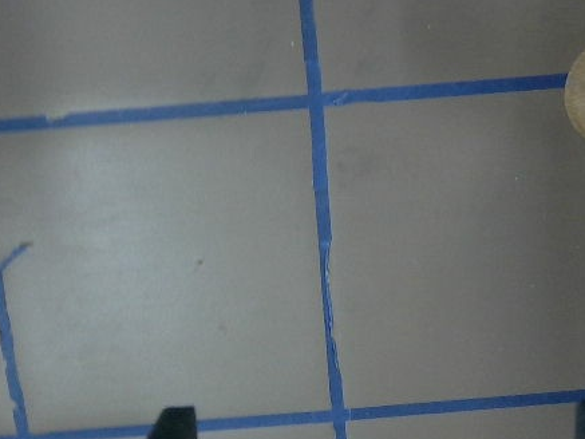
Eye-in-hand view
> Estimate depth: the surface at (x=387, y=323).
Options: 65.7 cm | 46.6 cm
46.6 cm
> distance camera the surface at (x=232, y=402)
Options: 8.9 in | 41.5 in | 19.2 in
19.2 in
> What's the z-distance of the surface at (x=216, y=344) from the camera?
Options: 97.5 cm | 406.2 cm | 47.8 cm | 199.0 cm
47.8 cm
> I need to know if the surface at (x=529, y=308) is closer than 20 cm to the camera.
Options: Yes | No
No
